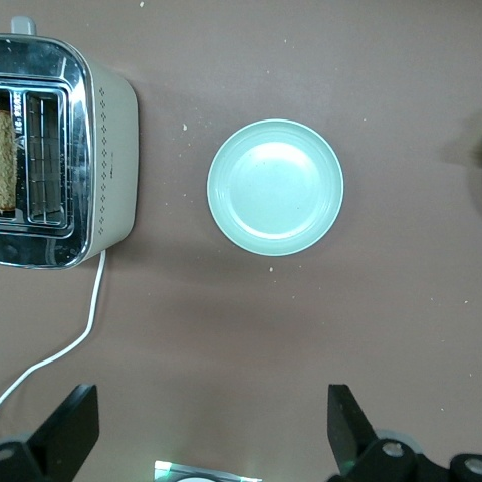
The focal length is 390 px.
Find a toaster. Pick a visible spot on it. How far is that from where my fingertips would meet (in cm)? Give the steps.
Where the fingertips would meet: at (214, 392), depth ≈ 16.4 cm
Toaster: at (106, 151), depth ≈ 45.5 cm
Forward = object depth - fingertip depth = 45.5 - 16.4 = 29.1 cm
Right of the fingertips ≈ -14.5 cm
Down from the fingertips ≈ -17.3 cm
Distance = sqrt(forward^2 + right^2 + down^2) = sqrt(29.1^2 + (-14.5)^2 + (-17.3)^2) = 36.8 cm
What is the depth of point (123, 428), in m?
0.695
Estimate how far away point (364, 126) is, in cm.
56.7
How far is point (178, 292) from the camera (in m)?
0.635
